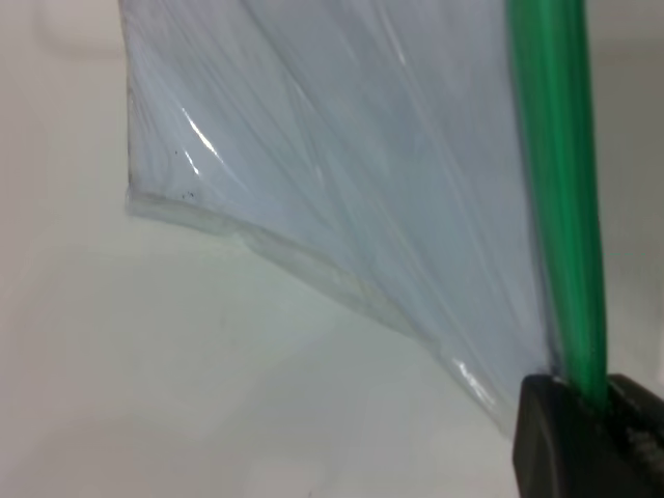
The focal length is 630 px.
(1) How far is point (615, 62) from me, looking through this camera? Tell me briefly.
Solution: I'd say 19 centimeters.
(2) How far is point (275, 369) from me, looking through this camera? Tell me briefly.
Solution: I'd say 24 centimeters.
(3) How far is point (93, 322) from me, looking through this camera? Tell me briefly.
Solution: I'd say 29 centimeters.
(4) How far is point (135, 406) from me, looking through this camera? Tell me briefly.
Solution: I'd say 27 centimeters.
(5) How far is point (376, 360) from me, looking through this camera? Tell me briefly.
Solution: I'd say 22 centimeters.
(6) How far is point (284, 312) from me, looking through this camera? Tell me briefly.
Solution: I'd say 24 centimeters.
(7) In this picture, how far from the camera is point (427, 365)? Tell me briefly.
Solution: It's 21 centimeters away.
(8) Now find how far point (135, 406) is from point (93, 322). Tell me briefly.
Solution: 5 centimeters or so.
